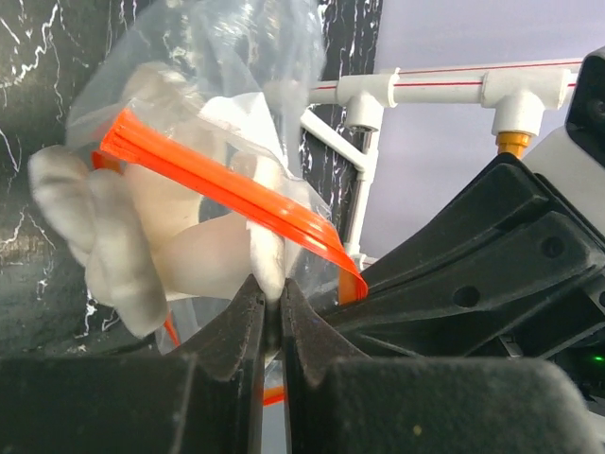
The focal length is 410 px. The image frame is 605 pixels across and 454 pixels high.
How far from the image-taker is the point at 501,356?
169 millimetres

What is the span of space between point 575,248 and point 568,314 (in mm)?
36

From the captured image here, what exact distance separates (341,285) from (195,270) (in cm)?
5.8

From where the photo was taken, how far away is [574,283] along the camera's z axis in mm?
148

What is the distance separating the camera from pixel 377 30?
821 mm

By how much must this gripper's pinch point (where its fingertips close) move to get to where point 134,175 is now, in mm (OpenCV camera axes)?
(-56, -40, 11)

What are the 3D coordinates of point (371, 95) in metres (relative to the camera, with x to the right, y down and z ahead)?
(0.072, -0.139, 0.436)

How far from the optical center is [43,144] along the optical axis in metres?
0.298

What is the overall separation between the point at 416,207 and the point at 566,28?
395 millimetres

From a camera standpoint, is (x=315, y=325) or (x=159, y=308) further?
(x=159, y=308)

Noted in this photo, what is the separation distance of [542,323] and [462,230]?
51mm

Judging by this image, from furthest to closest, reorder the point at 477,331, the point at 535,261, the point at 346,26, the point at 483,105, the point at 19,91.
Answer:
1. the point at 346,26
2. the point at 483,105
3. the point at 19,91
4. the point at 477,331
5. the point at 535,261

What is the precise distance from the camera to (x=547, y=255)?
5.72 inches

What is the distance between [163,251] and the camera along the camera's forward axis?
16.2 centimetres

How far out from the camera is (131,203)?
0.156 meters

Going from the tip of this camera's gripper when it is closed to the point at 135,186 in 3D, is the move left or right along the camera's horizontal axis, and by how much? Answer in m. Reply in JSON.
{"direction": "left", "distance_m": 0.056}

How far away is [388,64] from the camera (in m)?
0.868

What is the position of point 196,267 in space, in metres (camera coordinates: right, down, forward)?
(-0.041, 0.015, 0.155)

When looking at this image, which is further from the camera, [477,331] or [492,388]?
[477,331]

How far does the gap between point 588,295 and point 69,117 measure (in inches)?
13.38

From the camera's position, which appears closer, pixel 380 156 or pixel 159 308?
pixel 159 308

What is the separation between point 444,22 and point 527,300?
0.814m

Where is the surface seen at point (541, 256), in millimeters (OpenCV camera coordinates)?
(83, 10, 146)

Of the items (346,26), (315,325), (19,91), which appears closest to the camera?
(315,325)

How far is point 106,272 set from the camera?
14.9cm

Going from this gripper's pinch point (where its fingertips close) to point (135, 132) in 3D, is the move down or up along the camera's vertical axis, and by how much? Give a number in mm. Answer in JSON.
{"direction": "up", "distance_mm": 47}

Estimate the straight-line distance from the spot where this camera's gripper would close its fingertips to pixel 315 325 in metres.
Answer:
0.059
